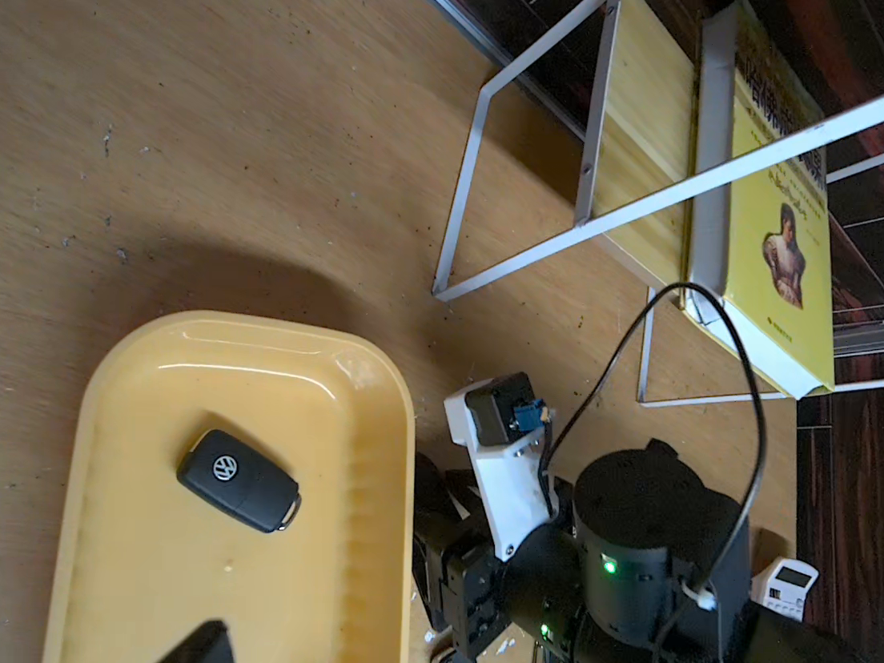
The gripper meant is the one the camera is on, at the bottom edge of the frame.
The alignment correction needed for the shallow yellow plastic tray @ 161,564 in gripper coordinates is 18.1 centimetres to the left and 15.1 centimetres down.
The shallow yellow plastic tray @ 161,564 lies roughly 27.9 centimetres from the fingertips.
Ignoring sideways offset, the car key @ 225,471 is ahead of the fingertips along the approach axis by 18.0 centimetres.
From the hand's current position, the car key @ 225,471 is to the left.
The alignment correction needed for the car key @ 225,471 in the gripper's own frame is 15.0 centimetres to the left and 11.4 centimetres down.
